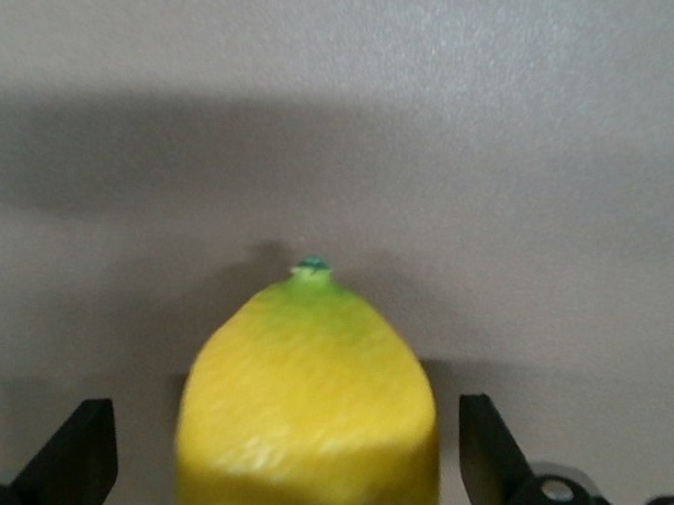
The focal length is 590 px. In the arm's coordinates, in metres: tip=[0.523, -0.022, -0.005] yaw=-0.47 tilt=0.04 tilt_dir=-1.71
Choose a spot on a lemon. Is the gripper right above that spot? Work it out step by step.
Lemon: at (307, 430)
Spot straight below the gripper: (288, 404)
Error right in the picture: about 0.006 m
Error up in the picture: about 0.023 m (measured parallel to the ground, though from here the point appears below the landing spot)
Picture right, in the arm's axes = (cos(yaw), sin(yaw)) = (cos(-0.47), sin(-0.47)) = (0.892, -0.453)
Picture up, in the arm's axes = (-sin(yaw), cos(yaw)) = (0.453, 0.892)
Move = error right * picture right + error up * picture up = 0.006 * (0.892, -0.453) + 0.023 * (0.453, 0.892) = (0.016, 0.018) m
New position = tip + move = (0.523, -0.022) + (0.016, 0.018) = (0.539, -0.004) m
Length of the move = sqrt(0.016^2 + 0.018^2) = 0.024 m
Lined up (within 0.02 m)? 0.024 >= 0.02, so no
